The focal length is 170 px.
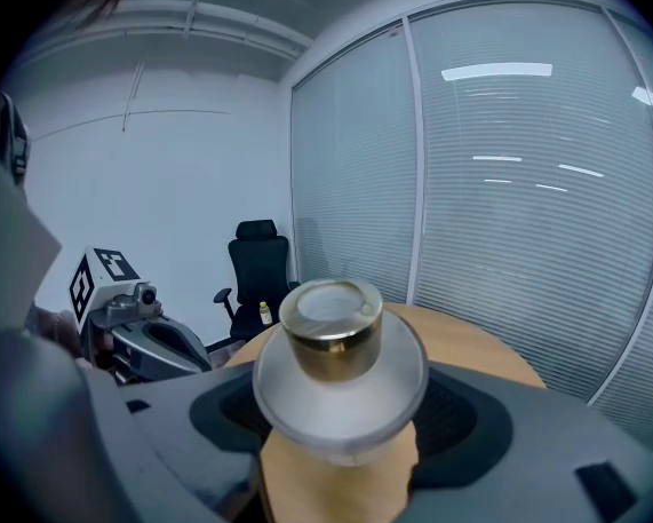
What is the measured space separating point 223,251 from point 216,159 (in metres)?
0.763

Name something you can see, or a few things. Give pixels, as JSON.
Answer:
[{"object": "gold cap", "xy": [334, 327]}]

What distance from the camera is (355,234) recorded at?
3.321ft

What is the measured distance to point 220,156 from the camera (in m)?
1.217

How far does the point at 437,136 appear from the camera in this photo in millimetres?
563

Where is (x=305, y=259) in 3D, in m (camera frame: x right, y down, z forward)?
(-0.174, -0.020, 1.460)

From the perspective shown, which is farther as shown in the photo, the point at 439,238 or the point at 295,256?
the point at 295,256

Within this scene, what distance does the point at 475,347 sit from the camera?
0.435 metres

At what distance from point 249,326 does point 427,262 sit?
1181 mm

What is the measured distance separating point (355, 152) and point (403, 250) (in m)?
0.608

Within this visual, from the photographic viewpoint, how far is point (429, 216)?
0.677m

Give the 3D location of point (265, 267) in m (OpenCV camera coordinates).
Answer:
(-0.530, 0.046, 1.482)

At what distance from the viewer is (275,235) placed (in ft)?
4.935

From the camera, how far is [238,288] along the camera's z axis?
1434 millimetres

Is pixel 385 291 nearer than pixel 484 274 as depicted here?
No

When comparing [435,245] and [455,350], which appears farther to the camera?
[435,245]

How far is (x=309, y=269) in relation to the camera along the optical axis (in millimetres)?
1453

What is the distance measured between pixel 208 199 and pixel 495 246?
182.6 cm
